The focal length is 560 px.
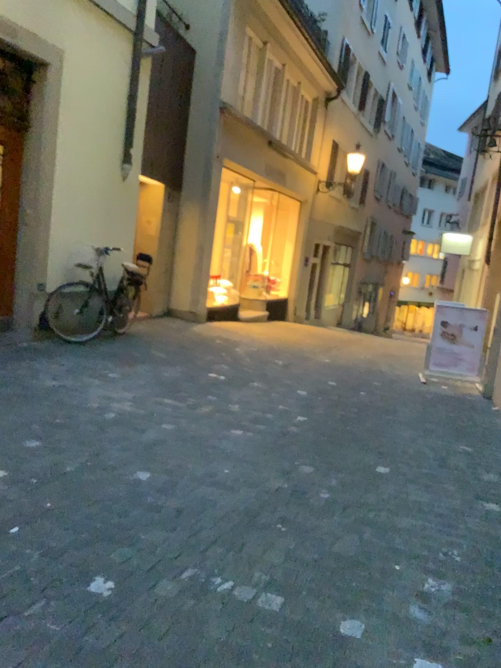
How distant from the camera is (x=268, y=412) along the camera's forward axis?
15.3 feet

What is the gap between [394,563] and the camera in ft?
8.11

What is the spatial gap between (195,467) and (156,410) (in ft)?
3.67

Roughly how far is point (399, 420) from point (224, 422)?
1.62 metres

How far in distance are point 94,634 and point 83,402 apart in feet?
8.44

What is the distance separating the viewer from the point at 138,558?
2314mm

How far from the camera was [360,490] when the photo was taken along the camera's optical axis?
3.25 metres

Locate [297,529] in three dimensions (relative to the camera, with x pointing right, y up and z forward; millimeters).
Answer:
(230, -973, 2688)

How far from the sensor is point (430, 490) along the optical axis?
3.36m

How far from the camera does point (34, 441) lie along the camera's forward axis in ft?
11.2

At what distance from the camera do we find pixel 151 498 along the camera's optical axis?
2.87m

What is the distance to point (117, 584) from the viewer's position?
213 cm

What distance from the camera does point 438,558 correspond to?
8.40 ft

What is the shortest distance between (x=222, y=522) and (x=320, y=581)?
1.97 ft

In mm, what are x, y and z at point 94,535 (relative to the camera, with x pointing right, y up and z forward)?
(-685, -916, 2467)

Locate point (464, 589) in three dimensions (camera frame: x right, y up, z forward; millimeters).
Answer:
(895, -1095, 2334)

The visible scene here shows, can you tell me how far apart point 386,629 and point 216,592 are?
635 mm
